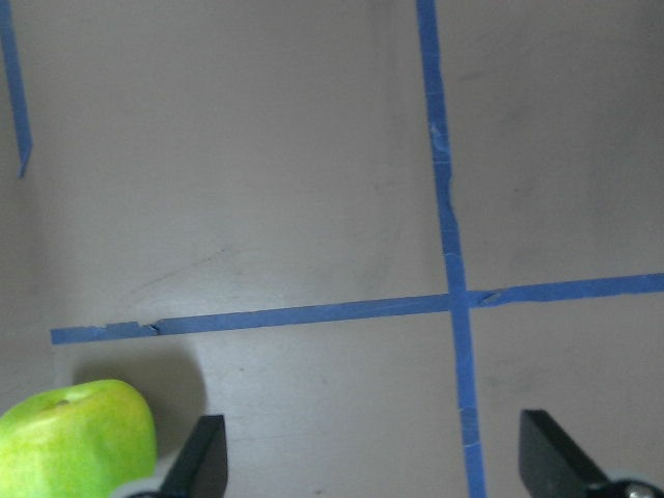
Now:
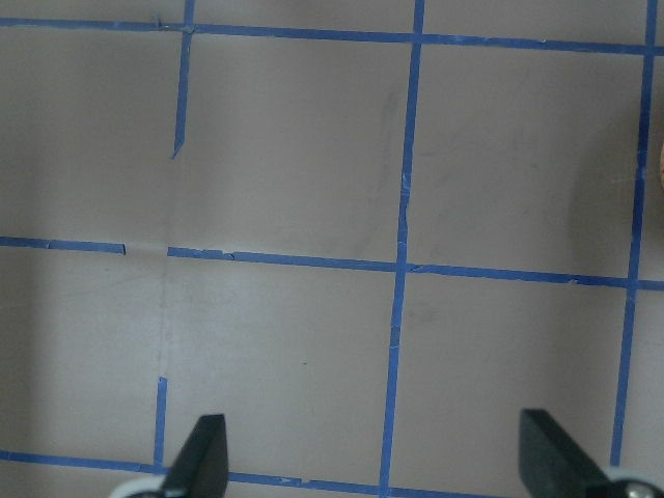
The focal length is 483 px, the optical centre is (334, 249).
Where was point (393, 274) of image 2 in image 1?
[447, 315]
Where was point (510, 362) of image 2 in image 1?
out of view
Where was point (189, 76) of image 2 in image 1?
[17, 29]
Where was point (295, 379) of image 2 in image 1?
out of view
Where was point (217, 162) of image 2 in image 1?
[96, 171]
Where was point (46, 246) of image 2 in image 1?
out of view
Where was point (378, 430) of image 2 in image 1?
out of view
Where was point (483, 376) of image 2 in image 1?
[650, 473]
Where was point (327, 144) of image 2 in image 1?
[278, 98]
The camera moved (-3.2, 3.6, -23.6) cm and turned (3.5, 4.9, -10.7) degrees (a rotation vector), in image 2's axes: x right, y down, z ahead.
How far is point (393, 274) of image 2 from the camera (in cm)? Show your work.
In image 1: (447, 315)
Lens distortion: small
With the camera's turn undone = (447, 315) rotated by (-3.5, -4.9, 10.7) degrees = (389, 360)
Disparity in y = 360 − 274 = 86 px
Pixels from centre = 360 − 249 = 111 px
Depth = (focal length × move down − pixels from centre × move ahead) ÷ disparity = (483 × 3.6 − 111 × (-23.6)) ÷ 86 = (1738.8 − (-2619.6)) ÷ 86 = 4358.4 ÷ 86 = 50.7 cm
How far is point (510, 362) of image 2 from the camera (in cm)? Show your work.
In image 1: out of view, so can't triangulate
Depth by eye ≈ 50.2 cm
